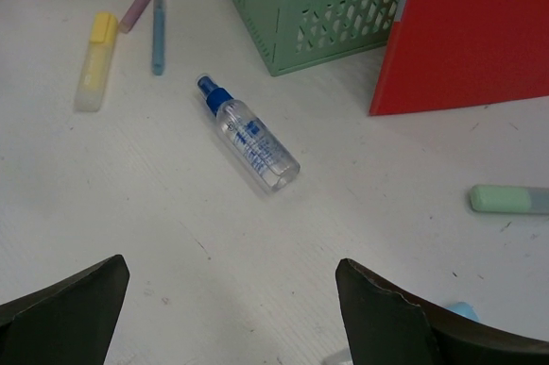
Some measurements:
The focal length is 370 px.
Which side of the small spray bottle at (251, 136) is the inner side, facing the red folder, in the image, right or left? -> right
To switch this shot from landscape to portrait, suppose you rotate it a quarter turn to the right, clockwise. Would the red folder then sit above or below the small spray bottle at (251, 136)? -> below
